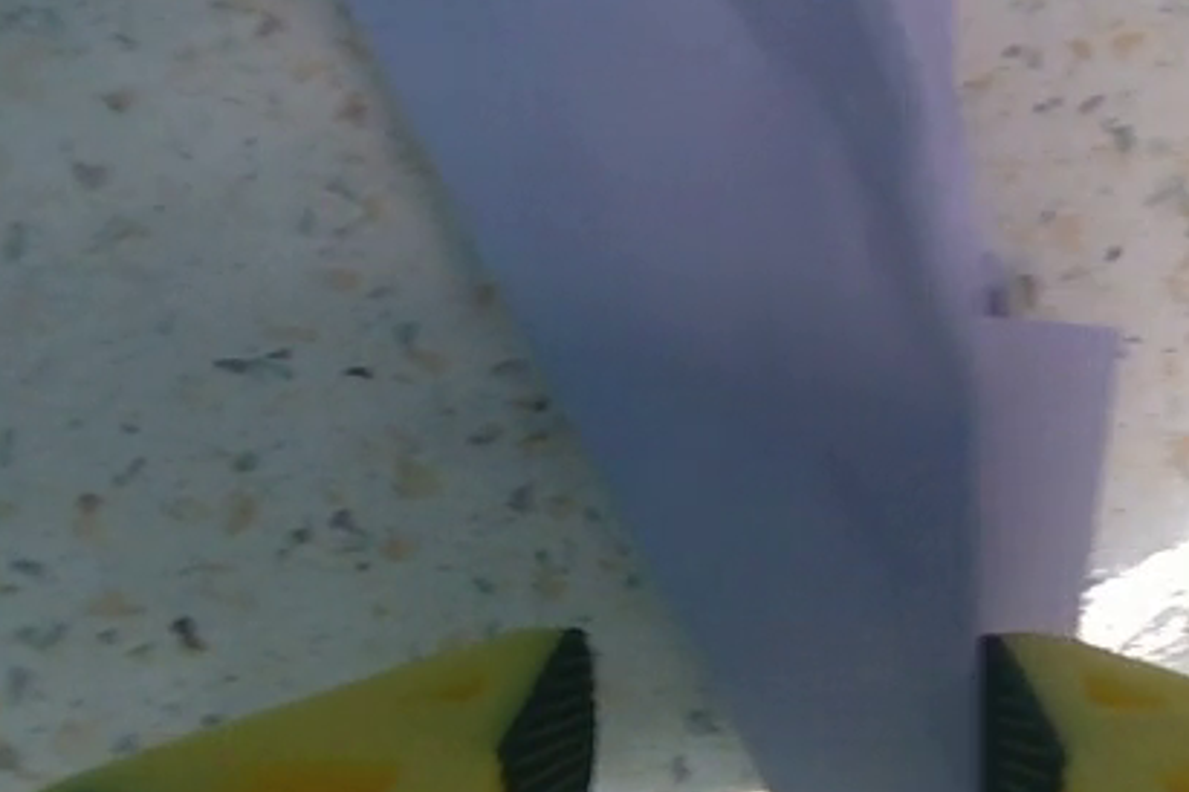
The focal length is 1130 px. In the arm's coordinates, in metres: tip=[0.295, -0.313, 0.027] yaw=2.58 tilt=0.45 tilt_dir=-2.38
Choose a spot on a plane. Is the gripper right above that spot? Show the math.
Plane: pixel (710, 160)
Spot straight below the gripper: (764, 626)
Error right in the picture ≈ -0.006 m
Error up in the picture ≈ 0.045 m
Picture right, in the arm's axes = (cos(yaw), sin(yaw)) = (cos(2.58), sin(2.58)) = (-0.846, 0.533)
Picture up, in the arm's axes = (-sin(yaw), cos(yaw)) = (-0.533, -0.846)
Move = error right * picture right + error up * picture up = -0.006 * (-0.846, 0.533) + 0.045 * (-0.533, -0.846) = (-0.019, -0.041) m
Target = tip + move = (0.295, -0.313) + (-0.019, -0.041) = (0.276, -0.354) m
Distance to move = sqrt((-0.019)^2 + (-0.041)^2) = 0.045 m
Lined up (within 0.02 m)? 0.045 >= 0.02, so no
